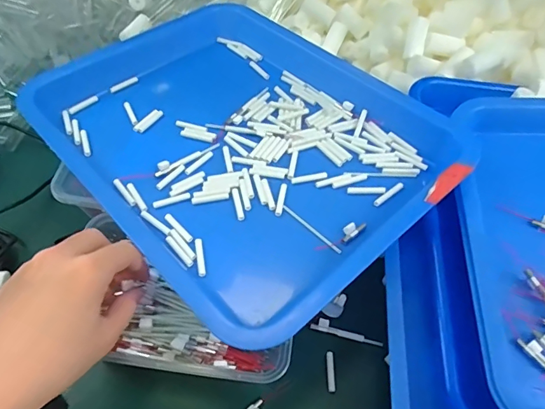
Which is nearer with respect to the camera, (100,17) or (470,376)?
(470,376)

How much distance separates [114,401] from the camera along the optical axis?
332mm

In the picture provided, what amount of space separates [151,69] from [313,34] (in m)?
0.20

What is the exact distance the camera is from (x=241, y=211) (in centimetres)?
35.4

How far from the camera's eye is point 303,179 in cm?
37.6

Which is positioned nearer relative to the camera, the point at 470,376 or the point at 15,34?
the point at 470,376

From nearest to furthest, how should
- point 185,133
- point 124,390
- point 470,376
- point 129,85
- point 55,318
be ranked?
1. point 55,318
2. point 470,376
3. point 124,390
4. point 185,133
5. point 129,85

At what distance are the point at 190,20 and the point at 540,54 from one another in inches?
14.44

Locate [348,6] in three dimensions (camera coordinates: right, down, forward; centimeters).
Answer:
(8.8, -22.8, 53.3)

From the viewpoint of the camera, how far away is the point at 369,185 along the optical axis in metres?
0.37

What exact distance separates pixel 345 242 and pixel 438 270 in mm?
77

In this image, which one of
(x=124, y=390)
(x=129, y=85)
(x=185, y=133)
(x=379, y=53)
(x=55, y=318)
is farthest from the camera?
(x=379, y=53)

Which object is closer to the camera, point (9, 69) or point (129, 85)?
point (129, 85)

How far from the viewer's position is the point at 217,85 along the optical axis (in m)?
0.45

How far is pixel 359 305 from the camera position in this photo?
373 millimetres

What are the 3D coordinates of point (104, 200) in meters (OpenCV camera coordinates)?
(-0.132, -0.003, 0.344)

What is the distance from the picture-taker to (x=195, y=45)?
0.49m

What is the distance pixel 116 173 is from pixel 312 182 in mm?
165

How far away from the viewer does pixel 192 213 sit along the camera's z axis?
1.153 feet

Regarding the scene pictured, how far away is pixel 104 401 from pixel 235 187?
196 millimetres

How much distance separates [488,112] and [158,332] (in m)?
0.34

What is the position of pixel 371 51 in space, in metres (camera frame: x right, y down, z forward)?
(0.109, -0.169, 0.512)

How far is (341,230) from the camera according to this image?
34.4 cm
